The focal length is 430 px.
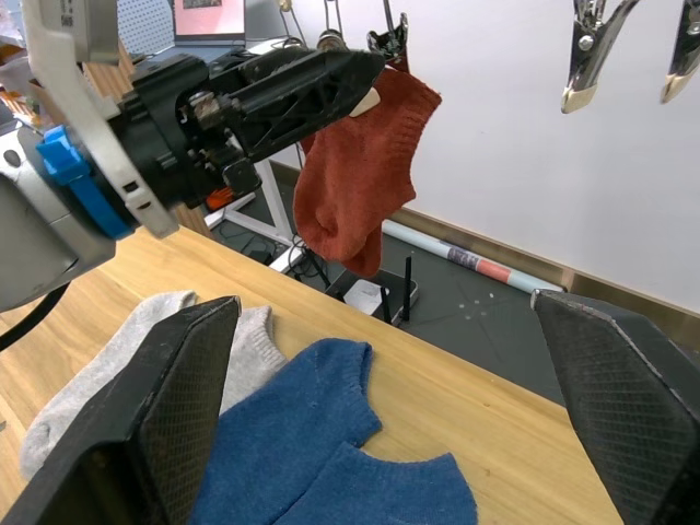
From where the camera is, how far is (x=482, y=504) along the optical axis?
0.796ft

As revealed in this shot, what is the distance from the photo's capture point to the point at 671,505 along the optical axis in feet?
0.200

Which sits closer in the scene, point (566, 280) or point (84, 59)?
point (84, 59)

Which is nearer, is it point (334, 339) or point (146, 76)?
point (146, 76)

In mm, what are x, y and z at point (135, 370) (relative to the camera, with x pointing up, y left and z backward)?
(-18, 34, -67)

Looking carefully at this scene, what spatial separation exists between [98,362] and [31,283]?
24.4cm

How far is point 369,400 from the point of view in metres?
0.306

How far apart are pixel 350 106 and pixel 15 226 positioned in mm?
140

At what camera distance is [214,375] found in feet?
0.282

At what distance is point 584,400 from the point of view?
0.082 m

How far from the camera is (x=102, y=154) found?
0.513 feet

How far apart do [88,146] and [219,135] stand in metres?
0.048

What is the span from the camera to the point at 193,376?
0.074m

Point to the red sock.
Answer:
(366,176)

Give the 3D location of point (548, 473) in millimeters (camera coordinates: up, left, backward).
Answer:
(-127, -118, -249)

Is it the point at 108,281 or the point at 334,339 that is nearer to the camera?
the point at 334,339

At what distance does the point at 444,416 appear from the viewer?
11.37 inches

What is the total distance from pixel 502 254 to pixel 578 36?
3.482ft
